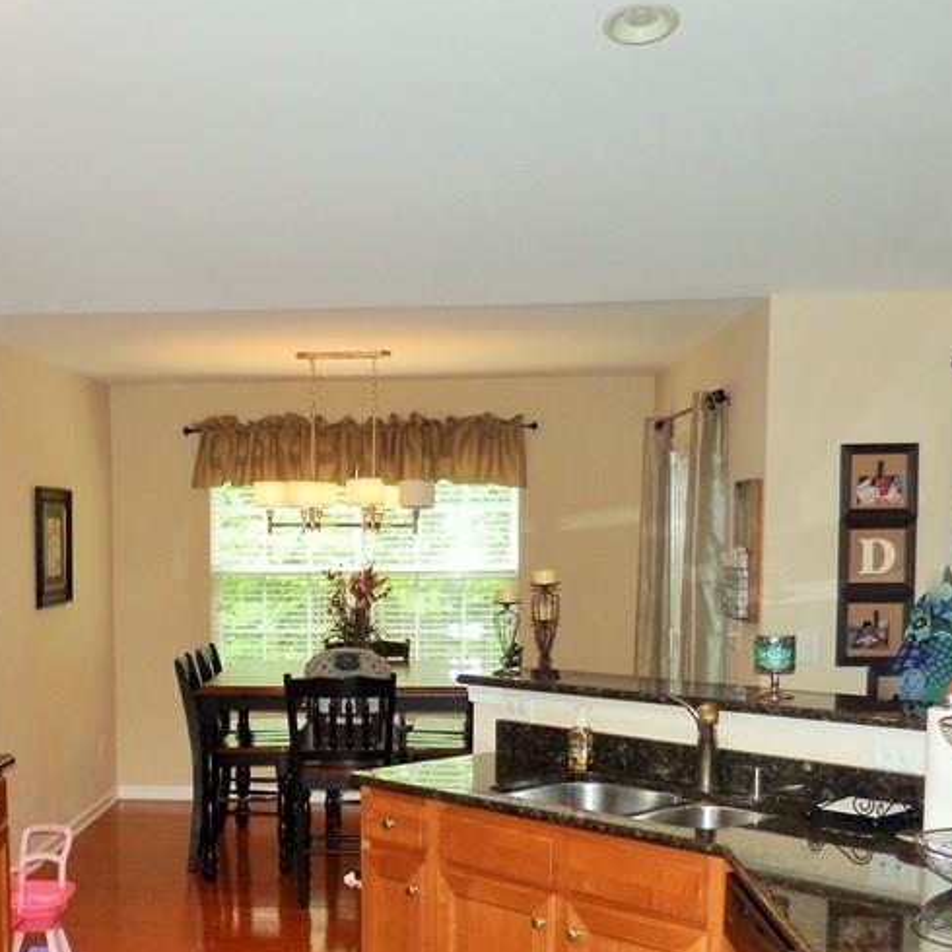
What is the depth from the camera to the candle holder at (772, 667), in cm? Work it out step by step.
Edges: (775, 634), (775, 702)
Physical span parallel to the image plane ≈ 19.2 cm
Span in pixels = 702 − 634 = 68 px
Focal length ≈ 1440 px
Depth = focal length × physical span ÷ span in pixels = 1440 × 19.2 ÷ 68 = 406.6 cm
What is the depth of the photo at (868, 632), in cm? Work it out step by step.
Edges: (837, 631), (904, 631)
Physical span parallel to the image plane ≈ 24.1 cm
Span in pixels = 904 − 837 = 67 px
Depth = focal length × physical span ÷ span in pixels = 1440 × 24.1 ÷ 67 = 518.0 cm
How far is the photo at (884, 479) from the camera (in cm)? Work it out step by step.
Edges: (840, 478), (917, 478)
Physical span parallel to the image plane ≈ 27.3 cm
Span in pixels = 917 − 840 = 77 px
Depth = focal length × physical span ÷ span in pixels = 1440 × 27.3 ÷ 77 = 510.5 cm
